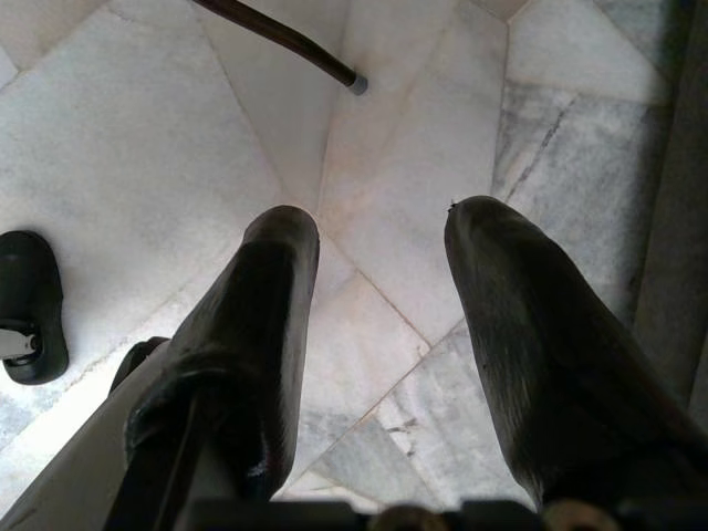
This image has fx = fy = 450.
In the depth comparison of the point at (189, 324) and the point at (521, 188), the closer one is the point at (189, 324).
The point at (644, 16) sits 659 mm from the camera.
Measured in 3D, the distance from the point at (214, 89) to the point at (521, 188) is 460 mm.
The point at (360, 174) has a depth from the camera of 637 mm.
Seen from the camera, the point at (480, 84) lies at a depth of 638 mm.
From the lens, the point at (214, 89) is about 596 mm away.
